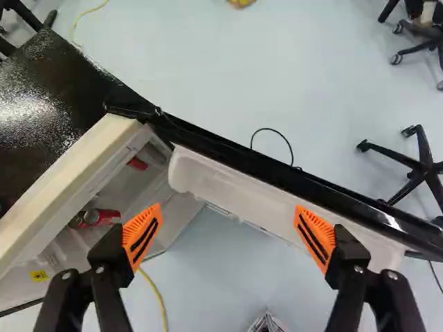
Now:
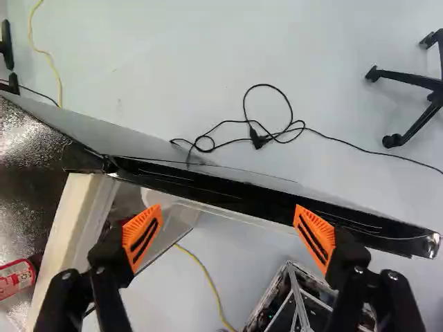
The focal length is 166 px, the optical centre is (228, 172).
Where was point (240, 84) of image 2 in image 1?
[252, 123]
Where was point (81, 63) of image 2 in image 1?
[112, 66]
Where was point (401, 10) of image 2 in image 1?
[389, 105]
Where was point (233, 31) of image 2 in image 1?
[255, 84]
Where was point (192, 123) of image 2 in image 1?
hidden
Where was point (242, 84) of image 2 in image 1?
[254, 124]
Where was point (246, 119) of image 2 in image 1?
hidden
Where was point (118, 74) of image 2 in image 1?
[143, 84]
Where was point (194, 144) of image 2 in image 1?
hidden
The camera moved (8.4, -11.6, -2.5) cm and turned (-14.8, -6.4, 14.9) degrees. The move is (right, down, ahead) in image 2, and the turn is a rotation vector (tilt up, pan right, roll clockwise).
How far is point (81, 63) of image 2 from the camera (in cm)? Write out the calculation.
Same point in image 1: (112, 66)
Lens distortion: too large to triangulate
Estimated depth: about 130.8 cm
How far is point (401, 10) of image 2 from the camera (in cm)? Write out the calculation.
Same point in image 1: (389, 105)
Lens distortion: too large to triangulate
Estimated depth: about 85.4 cm
